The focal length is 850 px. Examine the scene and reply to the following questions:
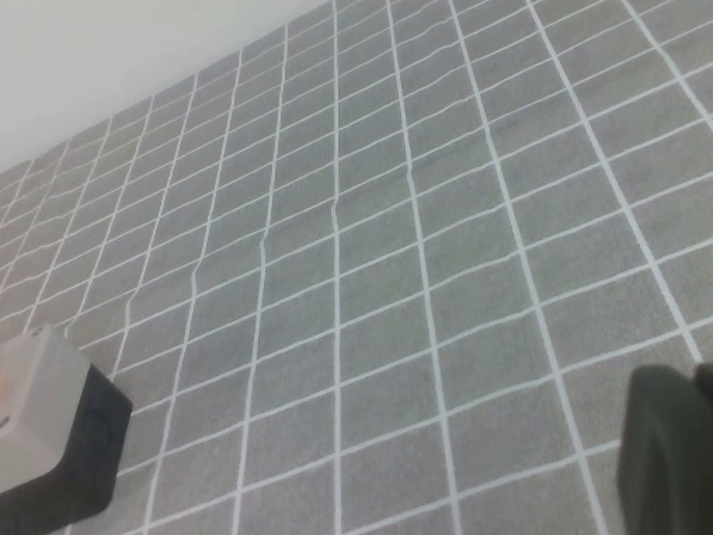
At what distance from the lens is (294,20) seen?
0.72 m

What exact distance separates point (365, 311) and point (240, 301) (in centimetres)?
9.0

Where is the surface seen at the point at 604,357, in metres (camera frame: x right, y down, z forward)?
(0.089, 0.032, 0.305)

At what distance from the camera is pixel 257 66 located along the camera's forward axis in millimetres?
694

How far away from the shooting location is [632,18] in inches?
18.00

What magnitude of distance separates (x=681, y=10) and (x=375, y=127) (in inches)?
7.17

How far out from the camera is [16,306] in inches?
23.28

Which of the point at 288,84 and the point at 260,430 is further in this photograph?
the point at 288,84

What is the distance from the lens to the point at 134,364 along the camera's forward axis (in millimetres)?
463

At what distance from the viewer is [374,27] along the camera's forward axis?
62.6 centimetres

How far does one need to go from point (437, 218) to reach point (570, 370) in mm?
133

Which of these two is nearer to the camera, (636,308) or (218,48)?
(636,308)

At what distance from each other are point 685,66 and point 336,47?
0.984 feet

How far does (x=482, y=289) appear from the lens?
367 millimetres

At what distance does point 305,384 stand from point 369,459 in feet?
0.21

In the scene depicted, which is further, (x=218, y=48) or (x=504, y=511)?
(x=218, y=48)

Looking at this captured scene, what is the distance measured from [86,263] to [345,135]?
0.671ft

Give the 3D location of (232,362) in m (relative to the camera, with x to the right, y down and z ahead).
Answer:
(-0.062, 0.048, 0.422)

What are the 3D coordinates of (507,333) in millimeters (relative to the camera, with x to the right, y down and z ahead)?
(61, 27, 340)

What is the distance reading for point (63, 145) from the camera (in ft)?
2.62

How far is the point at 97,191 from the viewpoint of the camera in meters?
0.68

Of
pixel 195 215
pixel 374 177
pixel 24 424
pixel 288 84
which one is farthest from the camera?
pixel 288 84

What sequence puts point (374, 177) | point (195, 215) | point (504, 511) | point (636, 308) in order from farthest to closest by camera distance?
point (195, 215), point (374, 177), point (636, 308), point (504, 511)
